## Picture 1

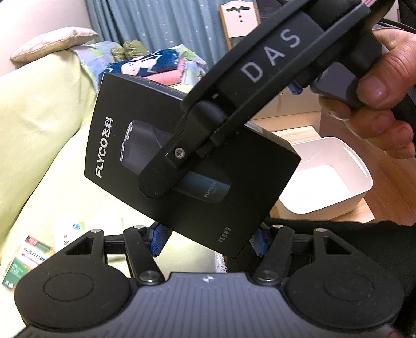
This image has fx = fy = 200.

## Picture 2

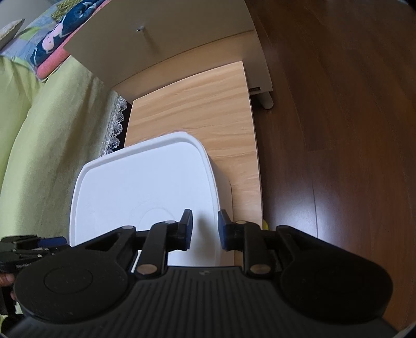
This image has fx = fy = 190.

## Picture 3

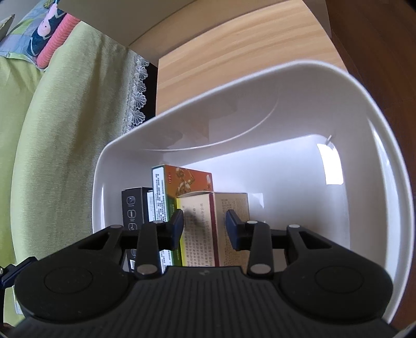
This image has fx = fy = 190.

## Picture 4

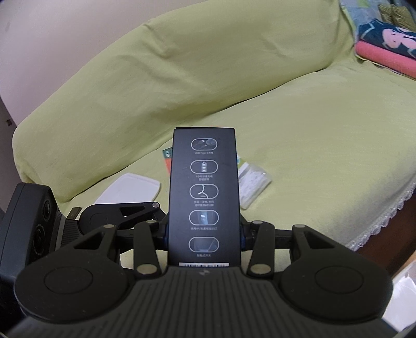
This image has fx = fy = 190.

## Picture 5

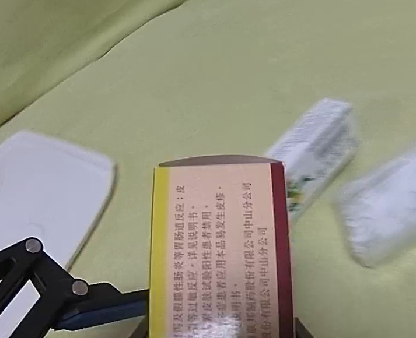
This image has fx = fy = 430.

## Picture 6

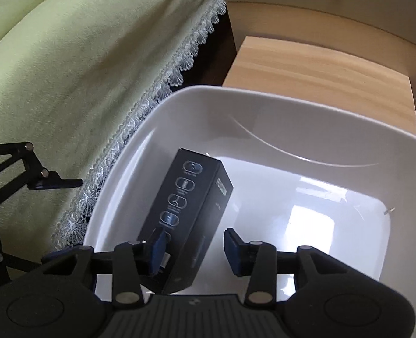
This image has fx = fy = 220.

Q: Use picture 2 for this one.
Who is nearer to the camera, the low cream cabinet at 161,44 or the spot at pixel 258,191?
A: the spot at pixel 258,191
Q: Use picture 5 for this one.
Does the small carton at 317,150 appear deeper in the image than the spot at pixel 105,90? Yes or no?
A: no
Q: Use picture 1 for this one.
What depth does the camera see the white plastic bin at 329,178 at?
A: 591 millimetres
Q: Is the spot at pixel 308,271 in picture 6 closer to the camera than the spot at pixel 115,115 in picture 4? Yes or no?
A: yes
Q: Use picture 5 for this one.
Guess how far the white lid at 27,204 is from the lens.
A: 443 millimetres
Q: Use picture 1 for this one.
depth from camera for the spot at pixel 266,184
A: 97 millimetres
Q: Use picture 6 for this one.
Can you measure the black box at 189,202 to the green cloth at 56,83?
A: 243 millimetres
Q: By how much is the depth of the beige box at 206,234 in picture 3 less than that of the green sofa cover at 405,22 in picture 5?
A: 235 millimetres
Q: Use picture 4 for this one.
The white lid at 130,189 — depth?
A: 583 millimetres
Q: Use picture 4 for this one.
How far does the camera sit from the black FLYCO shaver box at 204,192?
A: 108 millimetres
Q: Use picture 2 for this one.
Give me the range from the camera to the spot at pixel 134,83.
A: 457 millimetres
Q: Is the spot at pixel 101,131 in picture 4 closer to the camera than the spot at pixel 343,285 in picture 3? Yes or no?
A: no
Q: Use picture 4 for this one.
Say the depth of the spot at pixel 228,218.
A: 102 millimetres
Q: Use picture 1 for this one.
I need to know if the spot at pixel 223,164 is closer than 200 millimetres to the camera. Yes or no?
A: yes
